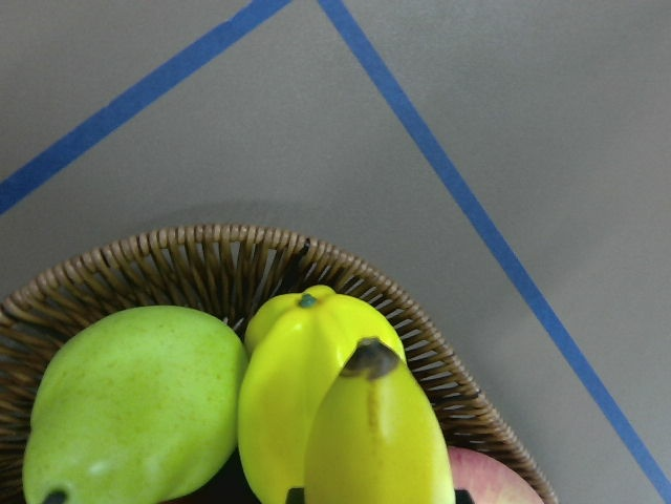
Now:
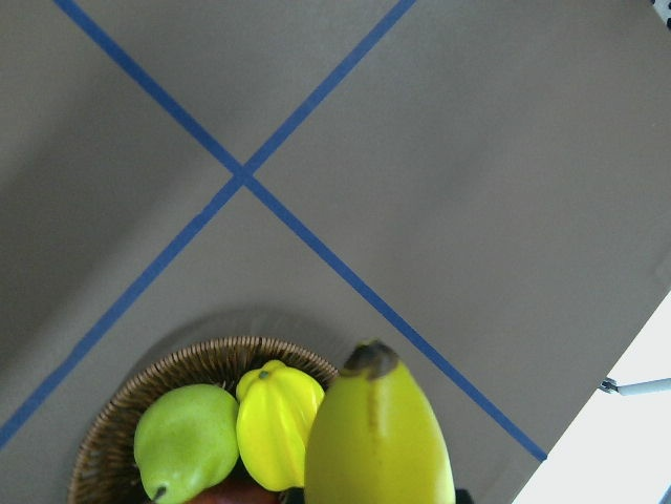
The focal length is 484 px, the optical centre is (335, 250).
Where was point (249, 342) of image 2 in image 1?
[286, 242]
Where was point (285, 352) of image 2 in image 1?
[349, 271]
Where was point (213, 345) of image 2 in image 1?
[219, 235]
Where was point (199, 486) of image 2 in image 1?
[145, 497]
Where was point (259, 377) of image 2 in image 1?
[298, 305]
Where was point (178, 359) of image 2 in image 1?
[149, 249]
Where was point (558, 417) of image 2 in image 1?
out of view
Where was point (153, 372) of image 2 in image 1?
[96, 263]
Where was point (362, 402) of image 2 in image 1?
moved
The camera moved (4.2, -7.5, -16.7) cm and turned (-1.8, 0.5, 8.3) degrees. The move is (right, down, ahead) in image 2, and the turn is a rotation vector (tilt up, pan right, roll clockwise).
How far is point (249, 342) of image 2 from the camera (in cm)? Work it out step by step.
Match in image 1: (286, 242)
Lens distortion: small
Without the rotation = (286, 242) rotated by (1.8, -0.5, -8.3) degrees = (280, 234)
Disparity in y = 234 − 342 = -108 px
Pixels from centre = 234 − 250 = -16 px
Depth = (focal length × move down − pixels from centre × move ahead) / disparity = (484 × (-7.5) − (-16) × (-16.7)) / (-108) = (-3630 − 267.2) / (-108) = -3897.2 / (-108) = 36.1 cm
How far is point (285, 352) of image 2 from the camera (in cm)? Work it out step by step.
Match in image 1: (349, 271)
Lens distortion: small
Without the rotation = (349, 271) rotated by (1.8, -0.5, -8.3) degrees = (347, 254)
Disparity in y = 254 − 352 = -98 px
Pixels from centre = 254 − 250 = 4 px
Depth = (focal length × move down − pixels from centre × move ahead) / disparity = (484 × (-7.5) − 4 × (-16.7)) / (-98) = (-3630 − (-66.8)) / (-98) = -3563.2 / (-98) = 36.4 cm
